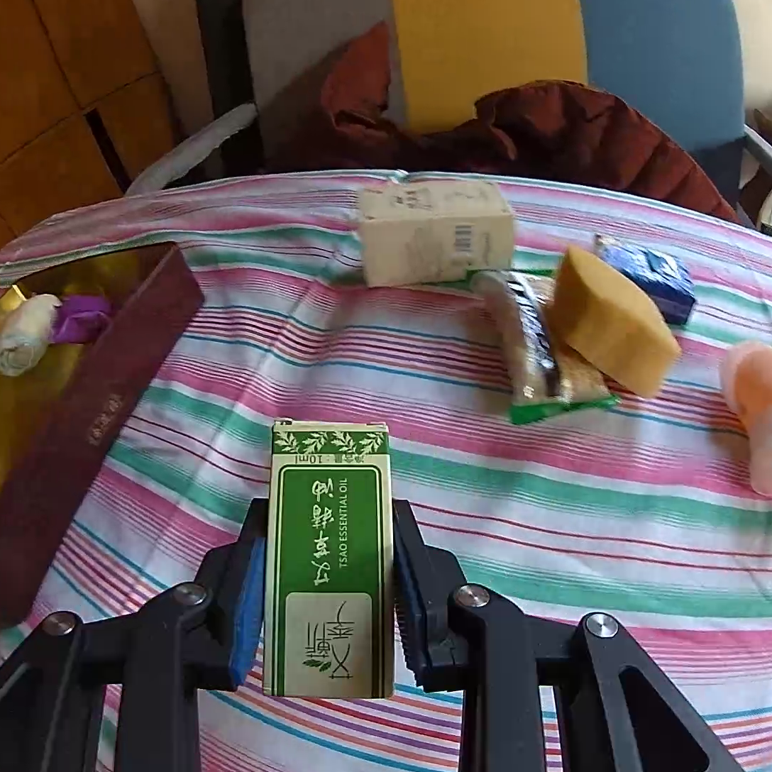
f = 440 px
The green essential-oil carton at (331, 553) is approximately 3.0 cm in width.
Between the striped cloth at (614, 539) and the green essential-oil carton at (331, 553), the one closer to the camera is the green essential-oil carton.
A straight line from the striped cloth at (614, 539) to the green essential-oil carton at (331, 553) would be 13.6 cm long.
